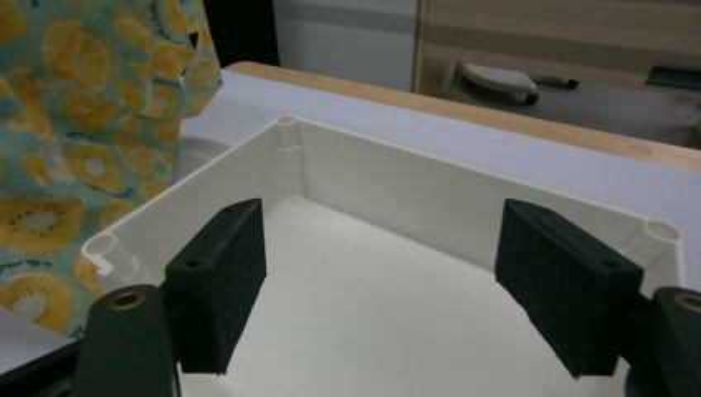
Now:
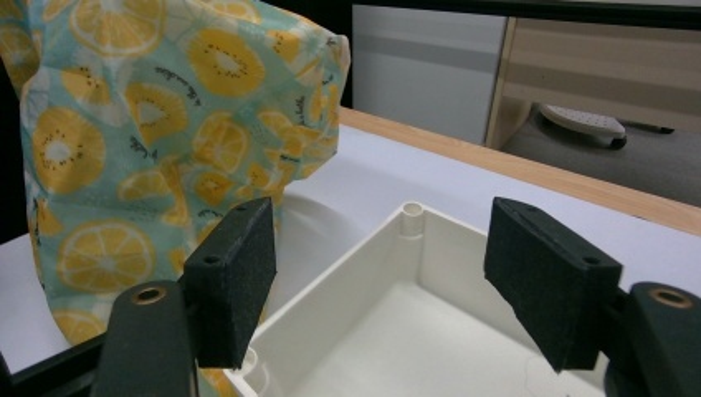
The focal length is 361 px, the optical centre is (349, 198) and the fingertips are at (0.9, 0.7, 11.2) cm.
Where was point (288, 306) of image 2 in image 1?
[152, 201]
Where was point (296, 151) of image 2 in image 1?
[171, 72]
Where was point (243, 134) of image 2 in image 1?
[103, 48]
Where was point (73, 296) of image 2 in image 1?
out of view
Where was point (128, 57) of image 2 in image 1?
out of view
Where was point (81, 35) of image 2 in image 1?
out of view
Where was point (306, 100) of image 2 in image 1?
[159, 5]
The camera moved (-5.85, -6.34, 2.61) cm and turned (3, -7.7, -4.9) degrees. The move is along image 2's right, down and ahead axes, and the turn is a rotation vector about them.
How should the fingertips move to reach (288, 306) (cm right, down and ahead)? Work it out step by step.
Same point in image 1: (152, 201)
Lens distortion: small
Corrected for the turn = (152, 201) rotated by (-3, 7.7, 4.9) degrees = (210, 205)
Shift in y = 205 − 306 = -101 px
Pixels from centre = 205 − 198 = 7 px
Depth = (focal length × move down − pixels from centre × move ahead) / shift = (361 × (-6.34) − 7 × 2.61) / (-101) = (-2288.74 − 18.27) / (-101) = -2307.01 / (-101) = 22.8 cm
Right of the camera = (x − centre x) × depth / focal length = (288 − 349) × 22.8 / 361 = -3.9 cm
Down from the camera = (y − centre y) × depth / focal length = (306 − 198) × 22.8 / 361 = 6.8 cm
Offset = (right, down, depth) − fingertips = (-3.9, 6.8, 22.8) − (0.9, 0.7, 11.2) = (-4.8, 6.1, 11.6) cm
Between the fingers? no
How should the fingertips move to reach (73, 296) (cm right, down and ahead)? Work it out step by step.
Same point in image 1: out of view, so can't triangulate
Depth ≈ 22.0 cm
Right of the camera ≈ -17.0 cm
Down from the camera ≈ 6.1 cm
Offset = (right, down, depth) − fingertips = (-17.0, 6.1, 22.0) − (0.9, 0.7, 11.2) = (-17.9, 5.4, 10.8) cm
Between the fingers? no
